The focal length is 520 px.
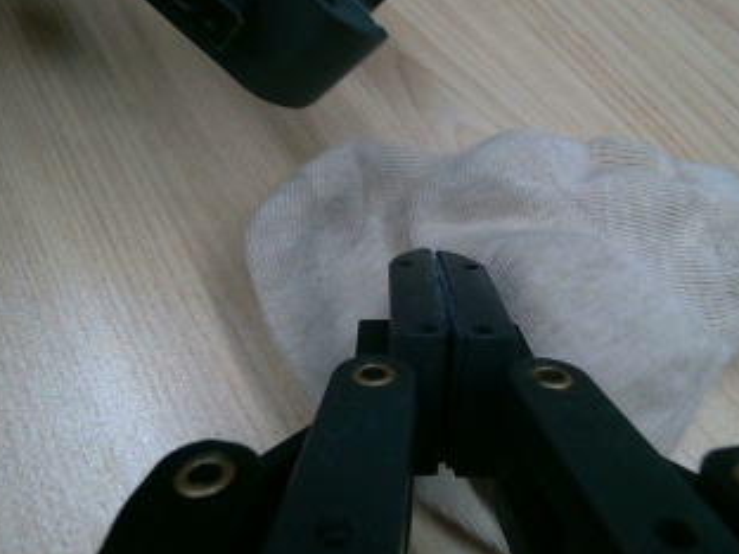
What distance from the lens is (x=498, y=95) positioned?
14.8cm

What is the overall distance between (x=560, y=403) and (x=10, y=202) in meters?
0.13

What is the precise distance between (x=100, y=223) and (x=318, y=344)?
0.204ft

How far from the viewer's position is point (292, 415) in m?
0.10

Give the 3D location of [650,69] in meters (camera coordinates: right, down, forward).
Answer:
(0.089, -0.066, 0.158)

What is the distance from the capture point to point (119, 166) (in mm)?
128

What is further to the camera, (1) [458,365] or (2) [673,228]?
(2) [673,228]

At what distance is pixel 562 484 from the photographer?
0.05 meters

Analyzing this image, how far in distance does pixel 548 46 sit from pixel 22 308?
0.16m

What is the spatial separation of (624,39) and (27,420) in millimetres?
193

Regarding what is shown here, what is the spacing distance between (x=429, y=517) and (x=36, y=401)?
0.255 feet

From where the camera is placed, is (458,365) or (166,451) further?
(166,451)

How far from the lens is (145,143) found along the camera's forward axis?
0.432ft

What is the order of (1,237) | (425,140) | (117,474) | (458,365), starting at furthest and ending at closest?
1. (425,140)
2. (1,237)
3. (117,474)
4. (458,365)

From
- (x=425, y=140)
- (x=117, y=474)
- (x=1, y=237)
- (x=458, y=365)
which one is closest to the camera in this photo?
(x=458, y=365)

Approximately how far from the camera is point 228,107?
139 millimetres

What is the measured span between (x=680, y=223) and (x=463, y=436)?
0.06 metres

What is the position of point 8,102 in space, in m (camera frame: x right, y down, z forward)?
(-0.093, -0.045, 0.135)

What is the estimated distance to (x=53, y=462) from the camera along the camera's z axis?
9.6cm

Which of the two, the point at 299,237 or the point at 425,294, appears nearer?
the point at 425,294

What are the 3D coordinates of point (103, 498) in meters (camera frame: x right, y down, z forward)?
(-0.048, 0.040, 0.094)

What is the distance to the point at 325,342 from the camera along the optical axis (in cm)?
9.7

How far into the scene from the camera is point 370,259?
103 mm
